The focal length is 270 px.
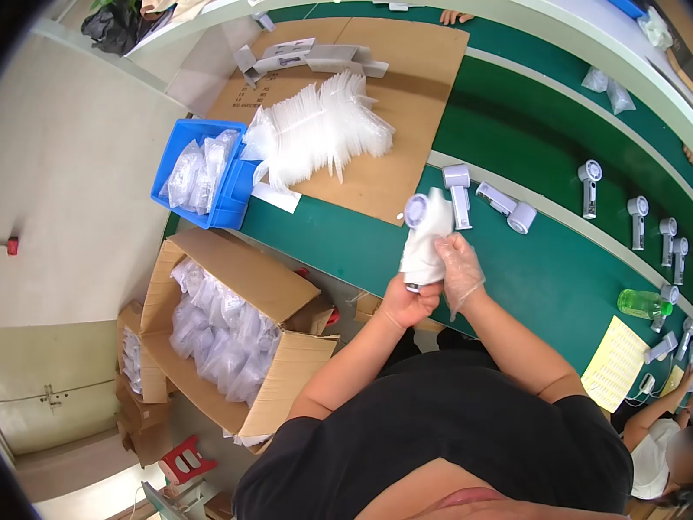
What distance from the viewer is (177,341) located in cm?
78.0

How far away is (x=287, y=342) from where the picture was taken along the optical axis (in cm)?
57.9

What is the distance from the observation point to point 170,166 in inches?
28.55

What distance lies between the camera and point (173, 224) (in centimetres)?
162.9

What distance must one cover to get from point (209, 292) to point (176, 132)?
0.562m

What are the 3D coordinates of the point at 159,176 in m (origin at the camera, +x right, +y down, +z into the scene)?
(-0.651, -0.289, 0.727)

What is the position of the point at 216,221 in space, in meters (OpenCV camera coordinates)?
(-0.353, -0.105, 0.662)

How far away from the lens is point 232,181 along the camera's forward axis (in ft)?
2.117

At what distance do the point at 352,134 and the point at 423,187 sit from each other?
21.7 cm

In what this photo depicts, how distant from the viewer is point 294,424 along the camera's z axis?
0.327 meters

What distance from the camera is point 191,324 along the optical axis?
2.665ft

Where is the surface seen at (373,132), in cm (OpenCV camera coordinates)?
(5.4, -27.3, 52.6)

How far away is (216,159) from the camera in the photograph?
1.959 ft

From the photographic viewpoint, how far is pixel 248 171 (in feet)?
2.271
